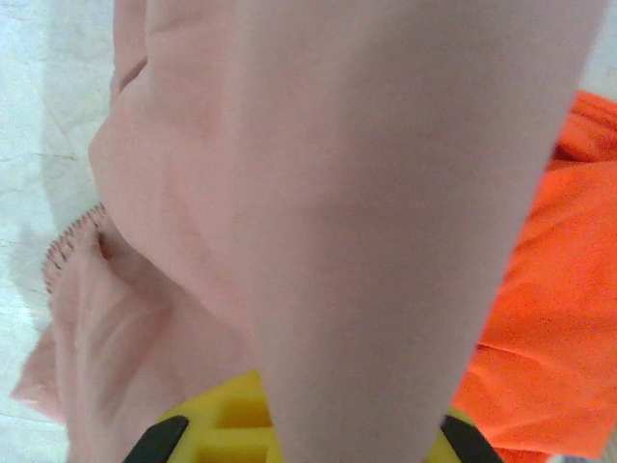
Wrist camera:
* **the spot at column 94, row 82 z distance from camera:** 23.0 centimetres
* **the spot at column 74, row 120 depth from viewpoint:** 23.2 centimetres
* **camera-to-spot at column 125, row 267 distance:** 21.8 centimetres
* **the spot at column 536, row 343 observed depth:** 27.6 centimetres
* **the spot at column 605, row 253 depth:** 27.4 centimetres
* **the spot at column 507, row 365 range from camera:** 27.5 centimetres
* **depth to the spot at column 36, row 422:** 26.5 centimetres
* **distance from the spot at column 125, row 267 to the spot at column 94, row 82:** 11.5 centimetres
